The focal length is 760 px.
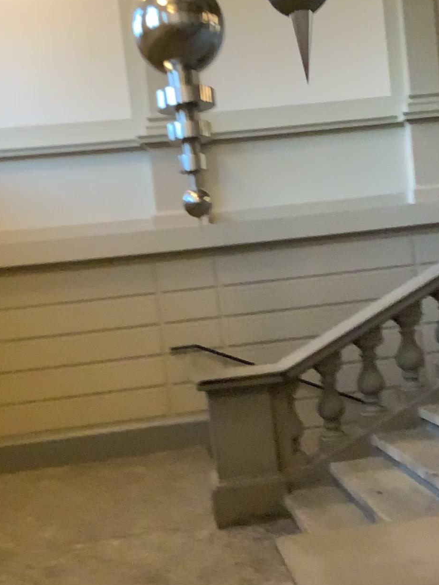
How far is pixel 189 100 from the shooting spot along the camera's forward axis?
15.7ft

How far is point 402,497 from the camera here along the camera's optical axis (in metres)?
4.08

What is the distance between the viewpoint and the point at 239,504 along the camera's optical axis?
479cm

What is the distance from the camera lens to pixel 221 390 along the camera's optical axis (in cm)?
491

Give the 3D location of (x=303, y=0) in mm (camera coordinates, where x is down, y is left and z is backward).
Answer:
(-614, -177, -1612)

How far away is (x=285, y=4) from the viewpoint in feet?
5.33

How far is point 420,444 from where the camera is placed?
4.78 meters

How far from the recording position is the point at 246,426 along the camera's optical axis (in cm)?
491

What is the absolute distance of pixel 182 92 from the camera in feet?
15.6

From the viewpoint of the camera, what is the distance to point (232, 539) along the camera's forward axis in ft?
14.9
